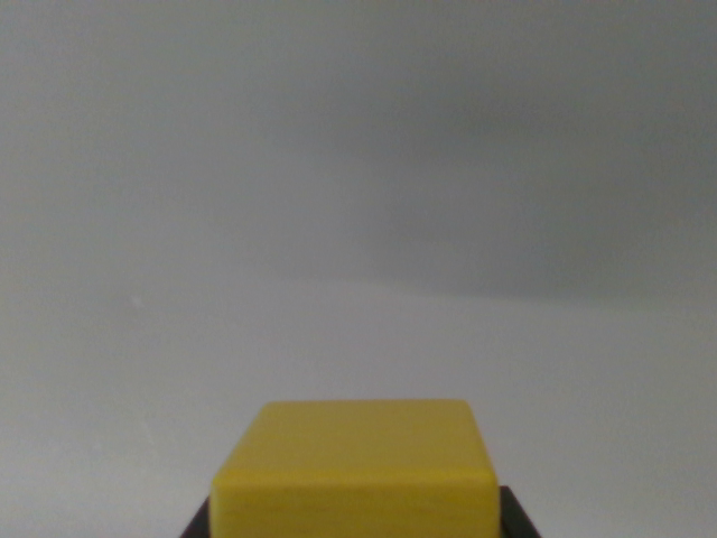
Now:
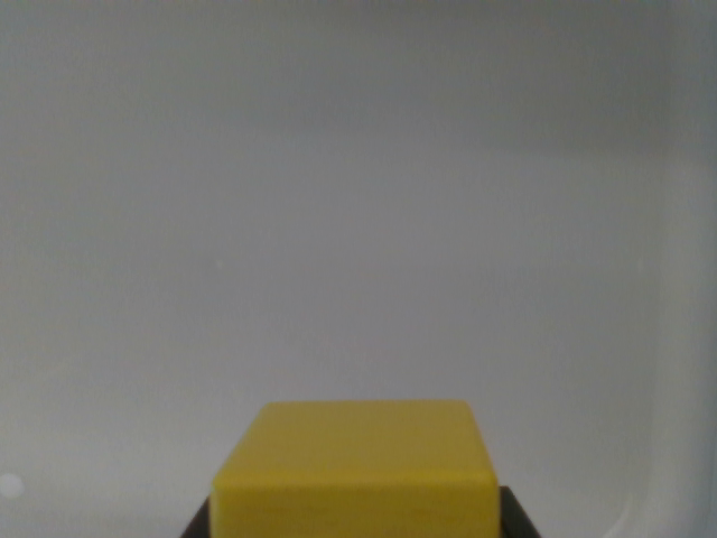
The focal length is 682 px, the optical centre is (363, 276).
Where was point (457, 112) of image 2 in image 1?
[484, 68]
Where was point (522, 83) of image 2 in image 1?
[583, 23]
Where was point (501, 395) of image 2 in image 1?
[546, 488]
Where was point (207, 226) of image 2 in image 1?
[113, 239]
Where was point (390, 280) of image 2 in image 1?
[383, 319]
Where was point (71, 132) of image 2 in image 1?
out of view
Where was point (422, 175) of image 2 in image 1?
[431, 163]
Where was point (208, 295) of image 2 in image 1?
[116, 339]
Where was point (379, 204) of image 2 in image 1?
[366, 206]
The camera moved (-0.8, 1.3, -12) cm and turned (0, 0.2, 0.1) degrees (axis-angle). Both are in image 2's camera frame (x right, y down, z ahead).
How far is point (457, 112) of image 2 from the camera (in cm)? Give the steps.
Same point in image 1: (484, 68)
Lens distortion: small
With the camera's turn undone = (484, 68) rotated by (0, -0.2, -0.1) degrees = (481, 68)
Shift in y = 68 − 112 = -44 px
Pixels from centre = 68 − 276 = -208 px
Depth = (focal length × move down − pixels from centre × move ahead) / shift = (682 × 1.3 − (-208) × (-12)) / (-44) = (886.6 − 2496) / (-44) = -1609.4 / (-44) = 36.6 cm
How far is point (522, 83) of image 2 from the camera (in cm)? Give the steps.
Same point in image 1: (583, 23)
Lens distortion: small
With the camera's turn undone = (583, 23) rotated by (0, -0.2, -0.1) degrees = (580, 23)
Shift in y = 23 − 83 = -60 px
Pixels from centre = 23 − 276 = -253 px
Depth = (focal length × move down − pixels from centre × move ahead) / shift = (682 × 1.3 − (-253) × (-12)) / (-60) = (886.6 − 3036) / (-60) = -2149.4 / (-60) = 35.8 cm
